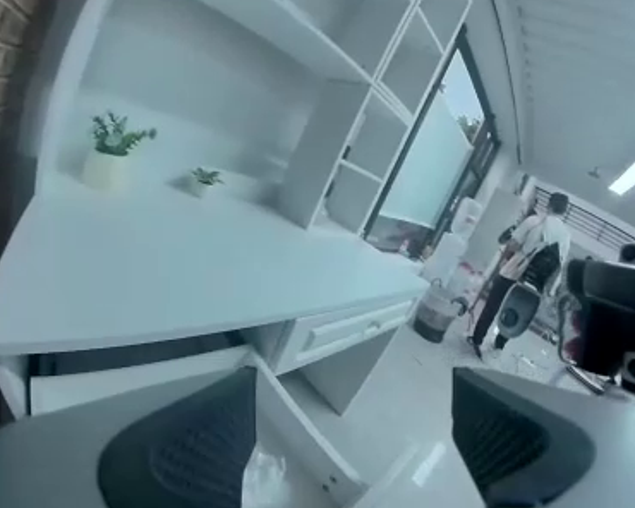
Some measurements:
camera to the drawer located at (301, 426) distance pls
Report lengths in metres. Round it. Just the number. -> 0.4
